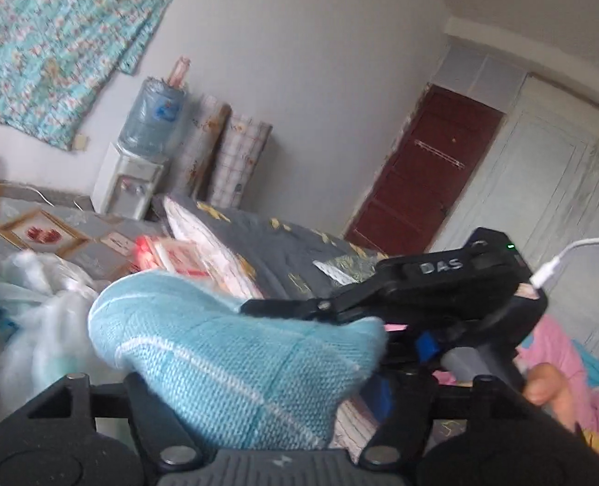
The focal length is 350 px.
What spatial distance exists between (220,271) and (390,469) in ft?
1.537

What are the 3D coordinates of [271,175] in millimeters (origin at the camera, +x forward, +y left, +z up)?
(2248, 180, 448)

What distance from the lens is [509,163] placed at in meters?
2.215

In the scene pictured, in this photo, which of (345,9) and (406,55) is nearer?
(345,9)

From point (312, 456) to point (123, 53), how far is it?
5.918 feet

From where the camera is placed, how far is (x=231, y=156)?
1.830m

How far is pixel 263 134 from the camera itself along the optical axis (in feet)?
6.044

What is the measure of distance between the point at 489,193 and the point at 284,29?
1798mm

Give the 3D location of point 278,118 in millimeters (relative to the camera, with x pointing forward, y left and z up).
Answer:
(2050, 126, 775)

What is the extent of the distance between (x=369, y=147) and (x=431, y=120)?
1.986 ft

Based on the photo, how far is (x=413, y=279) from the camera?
0.469ft

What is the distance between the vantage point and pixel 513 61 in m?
2.217

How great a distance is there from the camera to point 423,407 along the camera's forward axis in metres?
0.077

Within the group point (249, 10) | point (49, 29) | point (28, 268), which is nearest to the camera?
point (28, 268)

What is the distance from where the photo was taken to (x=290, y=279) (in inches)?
25.84

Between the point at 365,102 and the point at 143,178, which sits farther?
the point at 365,102

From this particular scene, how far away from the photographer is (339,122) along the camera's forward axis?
7.731 ft
